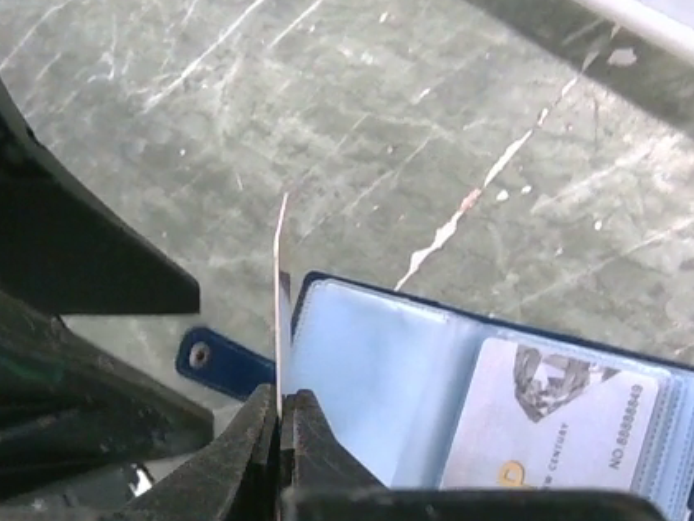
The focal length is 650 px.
If we only count the gripper's forward direction, how far is the white credit card located at 549,419 from the fingertips? Reply in plain English.
=> 2.1 centimeters in the pointing direction.
What's the left-right separation from the fingertips to the white credit card located at 549,419? Reply in plain English.
=> Best guess: 7.6 centimeters to the right.
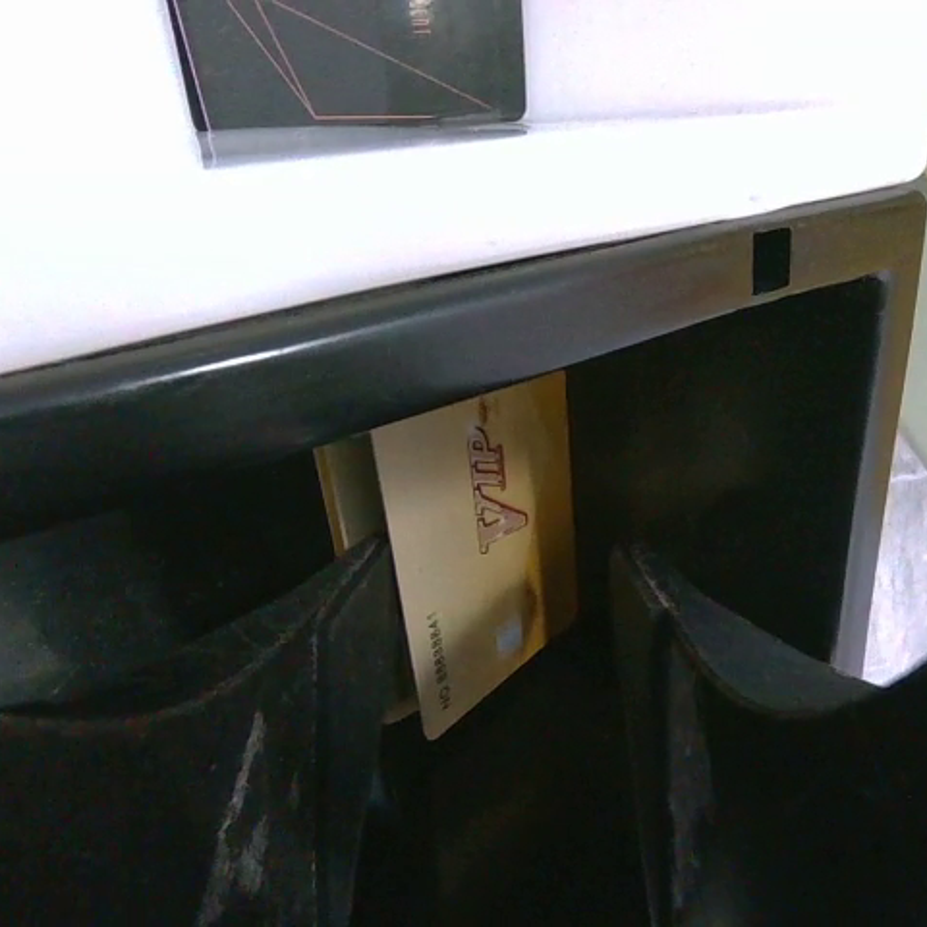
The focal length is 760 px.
If we only count the gripper's forward direction, how far is the thin credit card located at 269,62 from the fingertips? Reply in plain English.
=> 3.8 centimeters in the pointing direction.
What's the left-right separation from the fingertips to the thin credit card located at 269,62? Reply in plain English.
=> Best guess: 3.8 centimeters to the left.
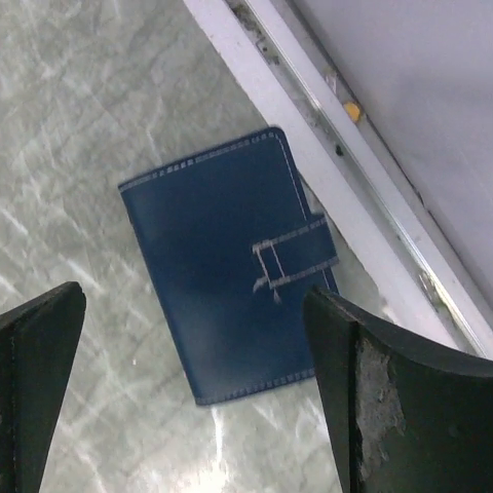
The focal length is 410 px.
If we only count the gripper's forward direction, how far is the dark-blue card holder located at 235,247 from the fingertips? Reply in plain English.
=> 2.4 centimeters in the pointing direction.
What's the left-right separation from the fingertips to the dark-blue card holder? Reply in plain English.
=> Best guess: 1.4 centimeters to the right.
